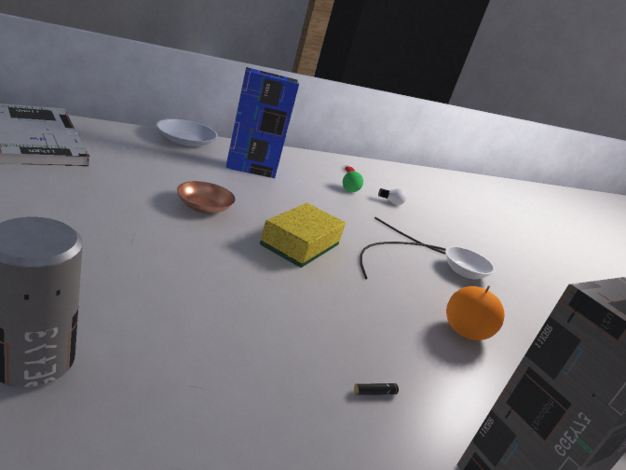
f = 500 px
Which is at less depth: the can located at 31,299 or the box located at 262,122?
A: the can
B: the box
A

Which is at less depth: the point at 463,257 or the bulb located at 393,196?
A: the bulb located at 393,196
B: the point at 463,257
B

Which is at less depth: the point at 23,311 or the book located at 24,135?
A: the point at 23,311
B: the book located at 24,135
A

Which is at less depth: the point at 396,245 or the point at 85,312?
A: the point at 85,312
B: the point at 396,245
A

